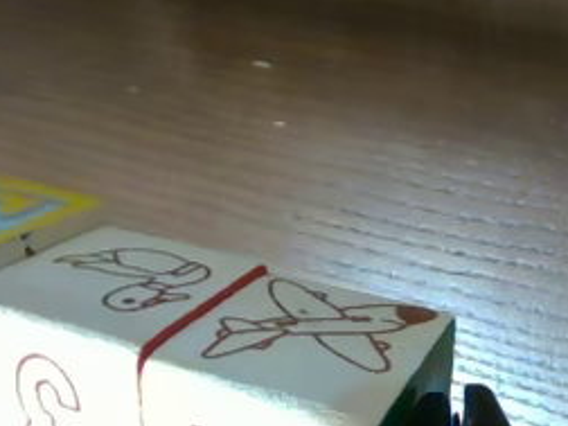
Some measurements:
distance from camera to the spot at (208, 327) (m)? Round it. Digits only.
0.10
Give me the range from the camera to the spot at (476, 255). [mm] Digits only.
191
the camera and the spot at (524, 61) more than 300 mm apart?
nope
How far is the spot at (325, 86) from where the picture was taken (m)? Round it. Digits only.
0.21
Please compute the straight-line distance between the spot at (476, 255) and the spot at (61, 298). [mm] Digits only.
115
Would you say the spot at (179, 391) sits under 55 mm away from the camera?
nope
